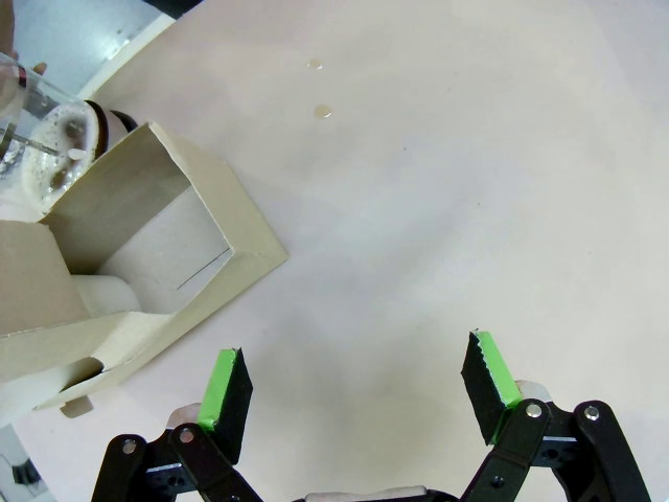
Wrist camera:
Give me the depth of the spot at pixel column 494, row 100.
23.4 cm.
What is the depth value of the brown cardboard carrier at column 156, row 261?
26.4 cm.
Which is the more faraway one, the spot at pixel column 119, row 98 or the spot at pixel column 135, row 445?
The spot at pixel column 119, row 98.
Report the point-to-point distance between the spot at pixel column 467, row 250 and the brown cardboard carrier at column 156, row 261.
22.2 cm.
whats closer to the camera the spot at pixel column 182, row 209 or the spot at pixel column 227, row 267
The spot at pixel column 227, row 267.
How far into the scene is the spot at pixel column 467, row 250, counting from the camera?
23.3 cm.
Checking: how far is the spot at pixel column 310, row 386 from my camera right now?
24.3 cm.
